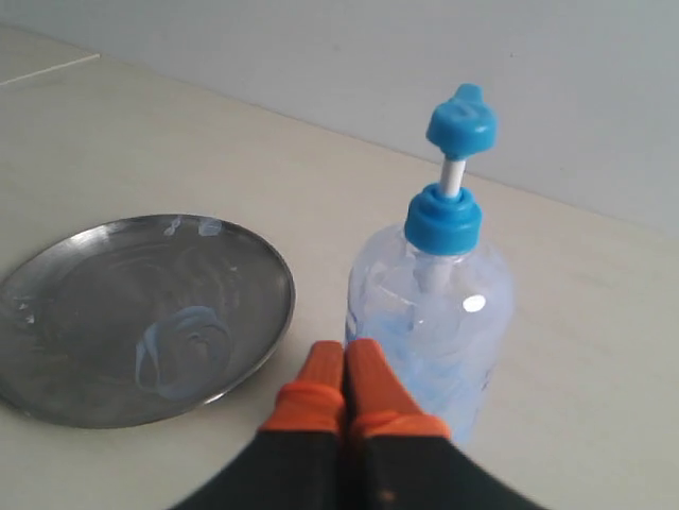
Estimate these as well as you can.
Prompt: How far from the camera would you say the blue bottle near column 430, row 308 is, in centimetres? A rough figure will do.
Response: Approx. 25 centimetres.

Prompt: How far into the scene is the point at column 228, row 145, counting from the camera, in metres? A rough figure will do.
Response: Approx. 0.76 metres.

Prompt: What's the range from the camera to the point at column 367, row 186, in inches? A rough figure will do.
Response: Approx. 27 inches.

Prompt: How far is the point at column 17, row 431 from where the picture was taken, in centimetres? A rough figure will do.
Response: Approx. 38 centimetres.

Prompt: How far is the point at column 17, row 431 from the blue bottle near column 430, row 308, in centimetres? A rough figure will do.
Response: Approx. 32 centimetres.

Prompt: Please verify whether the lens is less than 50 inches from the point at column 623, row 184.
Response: Yes.

